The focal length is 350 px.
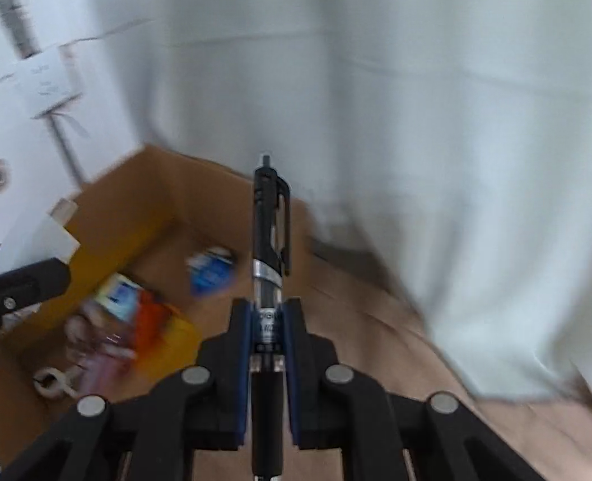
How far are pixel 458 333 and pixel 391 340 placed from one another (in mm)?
76

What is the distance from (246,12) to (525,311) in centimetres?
37.3

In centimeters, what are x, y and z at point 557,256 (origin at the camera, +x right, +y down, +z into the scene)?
(22.6, 1.8, 23.3)

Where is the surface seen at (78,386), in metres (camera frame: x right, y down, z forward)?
(-0.249, 0.177, 0.319)

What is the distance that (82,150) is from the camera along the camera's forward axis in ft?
1.49

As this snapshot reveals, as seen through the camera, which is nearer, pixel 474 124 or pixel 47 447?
pixel 47 447

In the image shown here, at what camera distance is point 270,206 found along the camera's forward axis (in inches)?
5.25

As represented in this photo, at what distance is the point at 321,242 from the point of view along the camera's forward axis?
427mm

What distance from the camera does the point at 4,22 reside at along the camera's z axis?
10.29 inches

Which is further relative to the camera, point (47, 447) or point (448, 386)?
point (448, 386)

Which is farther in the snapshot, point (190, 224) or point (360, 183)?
point (190, 224)

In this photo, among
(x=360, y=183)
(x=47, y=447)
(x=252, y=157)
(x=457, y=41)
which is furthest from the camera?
(x=252, y=157)

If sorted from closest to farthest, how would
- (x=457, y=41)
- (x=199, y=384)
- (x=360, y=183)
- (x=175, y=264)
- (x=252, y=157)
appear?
(x=199, y=384)
(x=457, y=41)
(x=360, y=183)
(x=252, y=157)
(x=175, y=264)

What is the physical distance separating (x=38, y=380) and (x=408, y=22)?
19.81 inches

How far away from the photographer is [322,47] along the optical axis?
214 mm

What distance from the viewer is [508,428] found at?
0.847ft

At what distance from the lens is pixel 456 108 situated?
0.20 m

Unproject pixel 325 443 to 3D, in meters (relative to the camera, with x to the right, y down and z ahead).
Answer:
(0.008, 0.048, 0.071)

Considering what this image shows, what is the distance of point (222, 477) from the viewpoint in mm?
260

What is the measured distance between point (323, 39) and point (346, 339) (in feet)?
0.94

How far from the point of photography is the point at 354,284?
401 millimetres

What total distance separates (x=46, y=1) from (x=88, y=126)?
0.21m

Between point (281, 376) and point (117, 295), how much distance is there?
35.8 centimetres
